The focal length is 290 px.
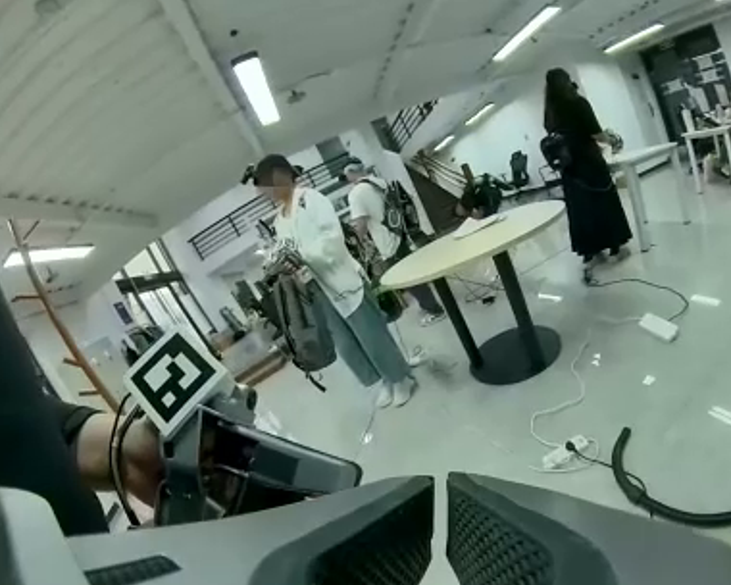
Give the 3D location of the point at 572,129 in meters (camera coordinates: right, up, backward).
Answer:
(1.413, 1.258, -1.665)

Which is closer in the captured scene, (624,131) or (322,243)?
(322,243)

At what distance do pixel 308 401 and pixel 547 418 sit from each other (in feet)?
6.740

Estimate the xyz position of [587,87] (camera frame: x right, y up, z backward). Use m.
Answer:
(3.638, 3.886, -3.744)

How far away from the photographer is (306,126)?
4219 millimetres

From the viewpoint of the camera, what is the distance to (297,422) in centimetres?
227.1

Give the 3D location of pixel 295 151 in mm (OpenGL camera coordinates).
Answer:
(-1111, 2127, -4376)

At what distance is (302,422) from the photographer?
220.8 cm

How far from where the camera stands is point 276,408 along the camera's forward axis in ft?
9.135

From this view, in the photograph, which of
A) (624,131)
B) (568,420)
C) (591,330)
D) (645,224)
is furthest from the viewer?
(624,131)

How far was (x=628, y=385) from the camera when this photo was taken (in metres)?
0.851

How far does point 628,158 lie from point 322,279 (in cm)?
237.4

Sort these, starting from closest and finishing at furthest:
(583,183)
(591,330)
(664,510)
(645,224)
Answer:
(664,510)
(591,330)
(583,183)
(645,224)

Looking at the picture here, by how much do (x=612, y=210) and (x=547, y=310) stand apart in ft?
3.169

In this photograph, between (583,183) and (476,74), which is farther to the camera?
(476,74)

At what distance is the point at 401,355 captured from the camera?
5.611ft

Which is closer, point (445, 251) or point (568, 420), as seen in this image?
point (568, 420)

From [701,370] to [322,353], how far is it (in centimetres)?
166.9

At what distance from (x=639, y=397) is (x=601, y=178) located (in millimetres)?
1699

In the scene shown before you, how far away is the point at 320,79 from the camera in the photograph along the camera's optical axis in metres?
3.112

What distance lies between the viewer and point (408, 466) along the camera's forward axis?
3.950 feet

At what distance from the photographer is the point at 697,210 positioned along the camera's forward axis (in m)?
1.753

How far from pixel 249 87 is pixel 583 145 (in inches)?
103.84
